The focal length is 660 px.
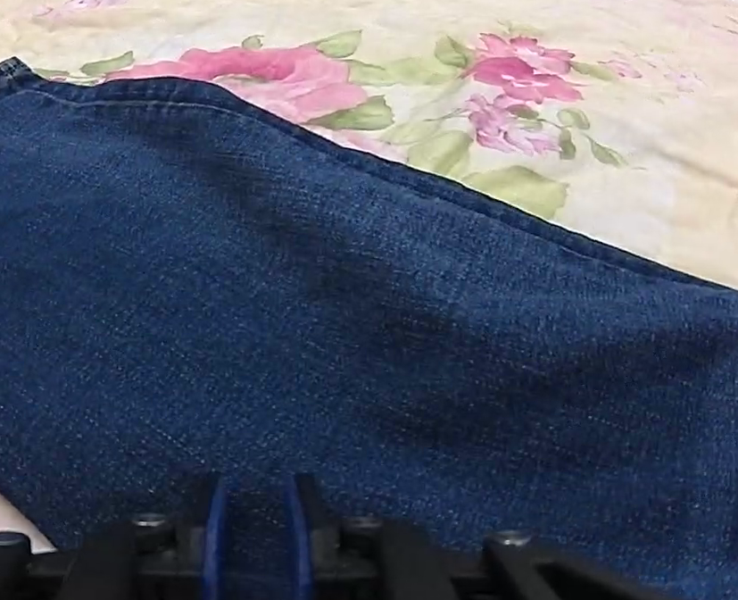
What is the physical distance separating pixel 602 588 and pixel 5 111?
319 millimetres

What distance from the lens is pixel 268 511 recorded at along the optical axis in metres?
0.126

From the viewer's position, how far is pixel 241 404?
0.481ft

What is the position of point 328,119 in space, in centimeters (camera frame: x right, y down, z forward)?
(-1.8, -8.6, 31.1)

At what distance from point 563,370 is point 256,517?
0.299 feet

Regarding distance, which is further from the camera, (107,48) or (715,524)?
(107,48)

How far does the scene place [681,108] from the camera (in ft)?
1.193

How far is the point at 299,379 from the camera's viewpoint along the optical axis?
0.162m

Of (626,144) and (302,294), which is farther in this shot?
(626,144)

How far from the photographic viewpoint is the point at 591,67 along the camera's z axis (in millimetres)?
403

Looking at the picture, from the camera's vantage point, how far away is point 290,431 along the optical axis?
0.142 m

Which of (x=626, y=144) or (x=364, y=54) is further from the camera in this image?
(x=364, y=54)

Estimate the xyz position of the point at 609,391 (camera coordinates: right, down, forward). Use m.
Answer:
(0.065, 0.023, 0.170)

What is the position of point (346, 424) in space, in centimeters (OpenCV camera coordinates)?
(-0.5, 2.7, 14.6)

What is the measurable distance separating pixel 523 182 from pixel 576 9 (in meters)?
0.374

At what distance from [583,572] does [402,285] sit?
12.3 centimetres

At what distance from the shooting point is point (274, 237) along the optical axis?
0.213 meters

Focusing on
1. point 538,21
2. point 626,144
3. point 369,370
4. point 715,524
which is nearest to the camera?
point 715,524

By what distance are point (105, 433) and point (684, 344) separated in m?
0.160

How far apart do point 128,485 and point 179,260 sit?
9.4cm

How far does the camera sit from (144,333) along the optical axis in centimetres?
18.2

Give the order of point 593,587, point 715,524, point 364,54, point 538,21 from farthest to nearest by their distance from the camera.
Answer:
point 538,21 → point 364,54 → point 715,524 → point 593,587

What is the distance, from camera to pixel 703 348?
18.3cm
